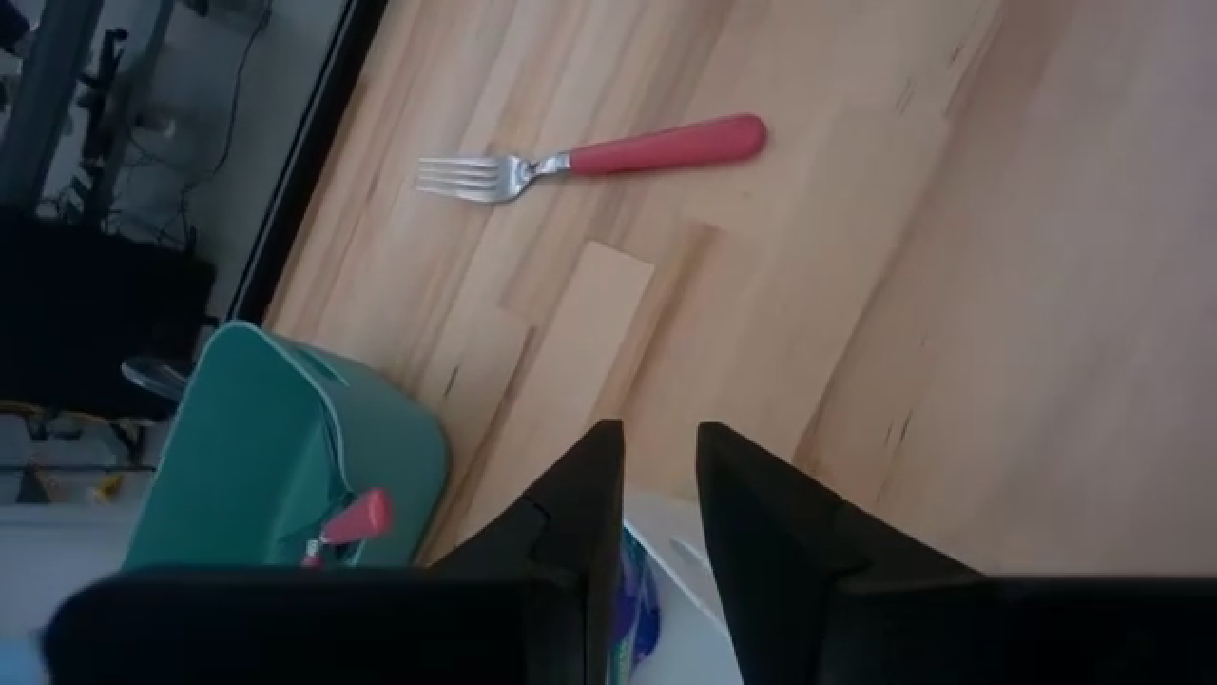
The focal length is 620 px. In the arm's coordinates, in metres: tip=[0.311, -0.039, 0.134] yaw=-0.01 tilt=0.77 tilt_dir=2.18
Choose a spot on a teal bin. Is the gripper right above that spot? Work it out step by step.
Teal bin: at (257, 457)
Where the gripper would land: (827, 482)
Error right in the image ≈ -0.332 m
Error up in the image ≈ 0.021 m
Image right, in the arm's axes = (cos(yaw), sin(yaw)) = (cos(-0.01), sin(-0.01)) = (1.000, -0.010)
Image up, in the arm's axes = (-sin(yaw), cos(yaw)) = (0.010, 1.000)
Move = error right * image right + error up * image up = -0.332 * (1.000, -0.010) + 0.021 * (0.010, 1.000) = (-0.332, 0.024) m
Target = tip + move = (0.311, -0.039) + (-0.332, 0.024) = (-0.021, -0.015) m
Distance to move = sqrt((-0.332)^2 + 0.024^2) = 0.333 m
Lined up (within 0.02 m)? 0.333 >= 0.02, so no
